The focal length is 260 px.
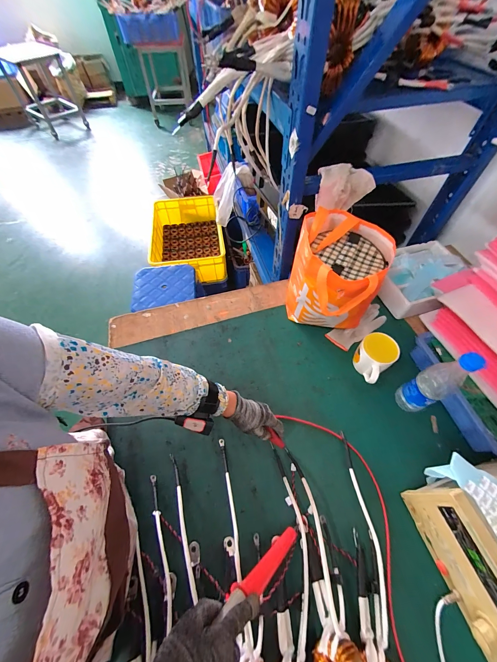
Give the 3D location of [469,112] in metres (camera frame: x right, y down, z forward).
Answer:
(0.853, -0.846, 0.987)

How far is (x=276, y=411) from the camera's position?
2.081 feet

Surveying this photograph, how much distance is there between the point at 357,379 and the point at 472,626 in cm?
43.3

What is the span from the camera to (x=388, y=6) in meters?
0.490

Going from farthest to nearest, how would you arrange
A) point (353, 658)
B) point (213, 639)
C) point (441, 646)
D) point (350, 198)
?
point (350, 198)
point (441, 646)
point (353, 658)
point (213, 639)

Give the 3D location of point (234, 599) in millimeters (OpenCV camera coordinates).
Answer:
(-19, 366, 348)

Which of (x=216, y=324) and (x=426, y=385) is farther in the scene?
(x=216, y=324)

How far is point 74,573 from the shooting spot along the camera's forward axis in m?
0.191

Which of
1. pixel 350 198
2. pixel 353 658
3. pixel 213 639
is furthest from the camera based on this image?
pixel 350 198

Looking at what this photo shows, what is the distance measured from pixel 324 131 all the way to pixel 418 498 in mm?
797

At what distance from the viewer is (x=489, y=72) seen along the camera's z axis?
0.679 m

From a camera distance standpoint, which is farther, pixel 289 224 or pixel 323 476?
pixel 289 224

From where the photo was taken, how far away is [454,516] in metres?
0.400

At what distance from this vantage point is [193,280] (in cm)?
120.2

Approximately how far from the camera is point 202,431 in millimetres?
471

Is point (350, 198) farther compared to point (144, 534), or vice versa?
point (350, 198)

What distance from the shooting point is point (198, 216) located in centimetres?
172.9

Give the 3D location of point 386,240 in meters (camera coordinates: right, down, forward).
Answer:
(0.316, -0.208, 0.585)

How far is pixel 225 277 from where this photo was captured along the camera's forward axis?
153.0 cm

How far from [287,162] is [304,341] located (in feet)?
1.530

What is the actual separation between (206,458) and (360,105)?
87.6cm

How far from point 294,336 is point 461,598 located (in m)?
0.572

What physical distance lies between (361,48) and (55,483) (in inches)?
34.05
